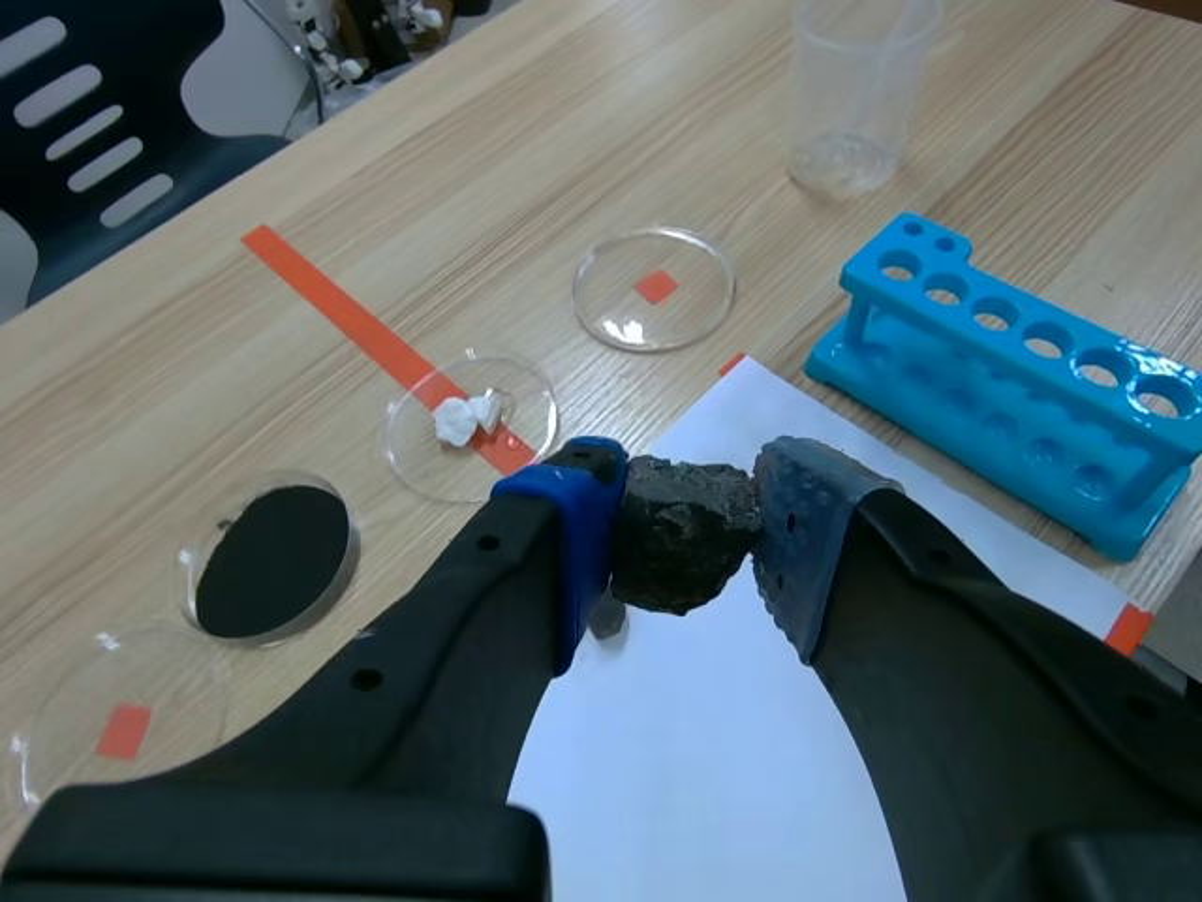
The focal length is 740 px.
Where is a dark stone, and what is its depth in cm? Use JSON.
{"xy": [686, 530], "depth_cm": 11.7}
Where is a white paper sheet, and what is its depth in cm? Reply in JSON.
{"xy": [690, 769], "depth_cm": 28.7}
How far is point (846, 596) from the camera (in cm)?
10.7
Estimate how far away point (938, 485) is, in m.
0.336
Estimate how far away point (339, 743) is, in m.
0.066
